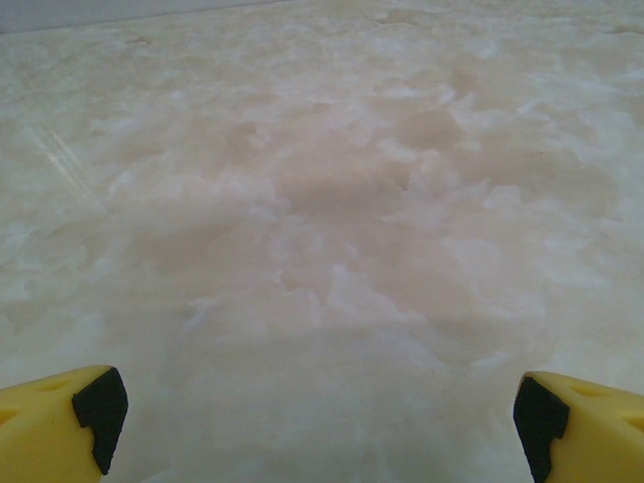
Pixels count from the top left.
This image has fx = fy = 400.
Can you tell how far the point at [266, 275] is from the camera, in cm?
17.8

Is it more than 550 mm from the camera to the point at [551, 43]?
no

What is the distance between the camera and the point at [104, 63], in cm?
31.3

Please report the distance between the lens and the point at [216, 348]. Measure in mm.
158

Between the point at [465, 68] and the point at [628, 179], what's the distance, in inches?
4.9

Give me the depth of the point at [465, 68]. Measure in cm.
26.6

